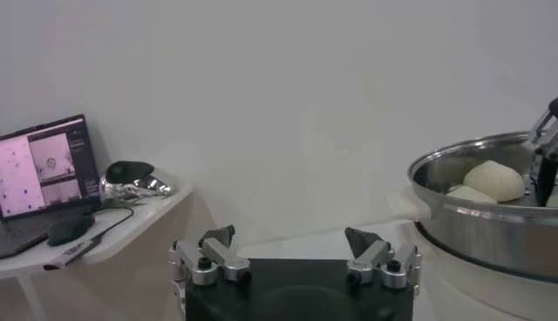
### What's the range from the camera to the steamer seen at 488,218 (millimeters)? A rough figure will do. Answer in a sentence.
The scene depth at the steamer seen at 488,218 is 276mm.

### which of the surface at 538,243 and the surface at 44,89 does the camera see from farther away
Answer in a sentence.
Of the surface at 538,243 and the surface at 44,89, the one sitting further away is the surface at 44,89.

